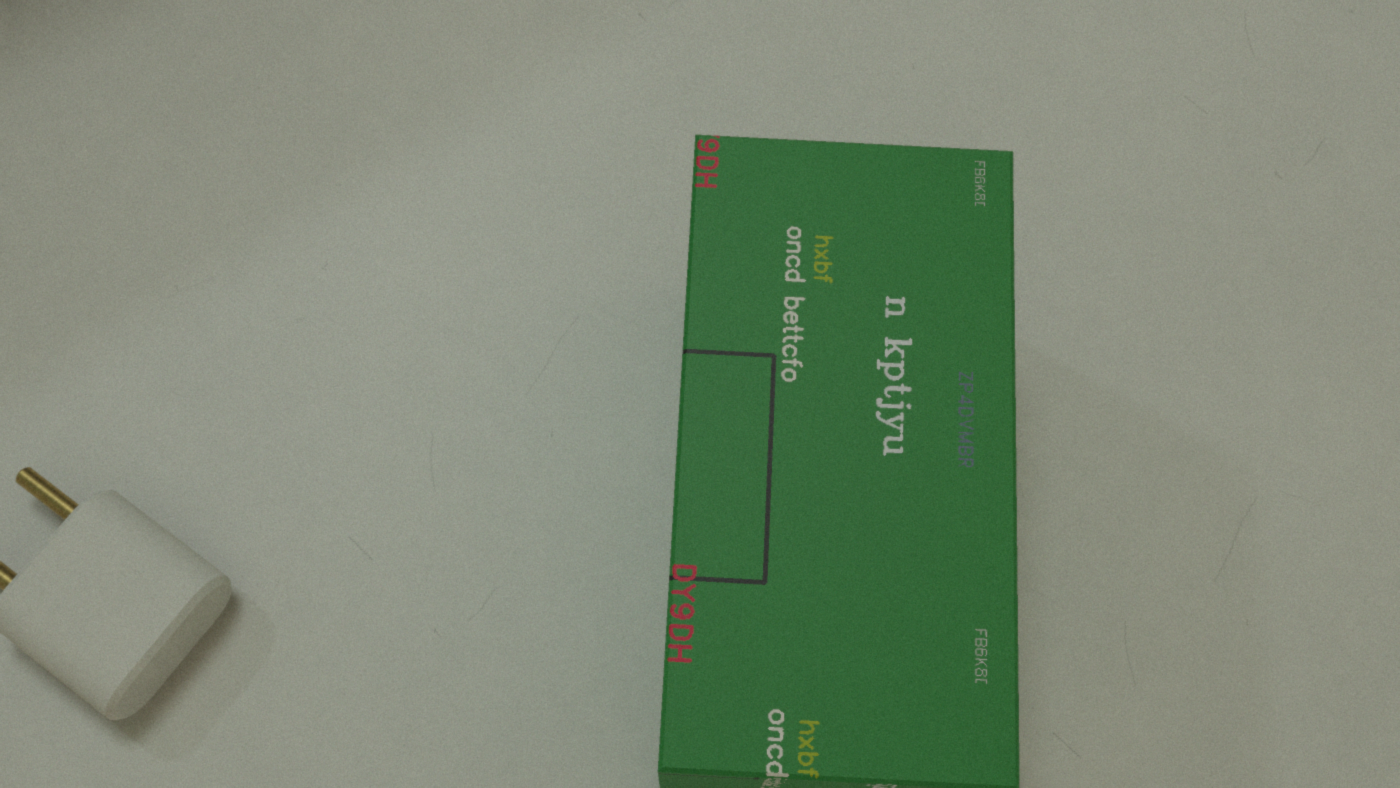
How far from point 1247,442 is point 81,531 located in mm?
256

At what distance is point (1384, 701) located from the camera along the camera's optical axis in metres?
0.350

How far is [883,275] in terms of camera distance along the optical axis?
297mm

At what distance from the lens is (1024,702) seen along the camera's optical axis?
13.75 inches

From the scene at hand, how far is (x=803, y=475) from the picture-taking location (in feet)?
0.934

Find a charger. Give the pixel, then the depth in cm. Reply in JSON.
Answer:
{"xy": [108, 599], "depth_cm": 33.6}

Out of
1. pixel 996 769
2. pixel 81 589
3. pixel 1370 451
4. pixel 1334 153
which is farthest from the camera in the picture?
pixel 1334 153

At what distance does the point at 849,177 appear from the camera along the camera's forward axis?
0.994 ft

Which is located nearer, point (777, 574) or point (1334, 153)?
point (777, 574)

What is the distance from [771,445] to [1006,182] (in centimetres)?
6.8

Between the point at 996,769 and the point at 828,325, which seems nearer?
the point at 996,769

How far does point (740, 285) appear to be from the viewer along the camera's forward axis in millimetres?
296

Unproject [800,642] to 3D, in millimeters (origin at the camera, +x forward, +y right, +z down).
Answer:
(275, 17, 42)

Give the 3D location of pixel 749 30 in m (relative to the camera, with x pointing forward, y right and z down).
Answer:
(0.401, 0.012, -0.090)

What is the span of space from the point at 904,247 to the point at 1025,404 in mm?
86

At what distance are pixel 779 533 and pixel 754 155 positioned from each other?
0.239 ft

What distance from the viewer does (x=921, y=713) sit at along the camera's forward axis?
272 mm

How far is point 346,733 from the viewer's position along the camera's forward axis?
0.346 m
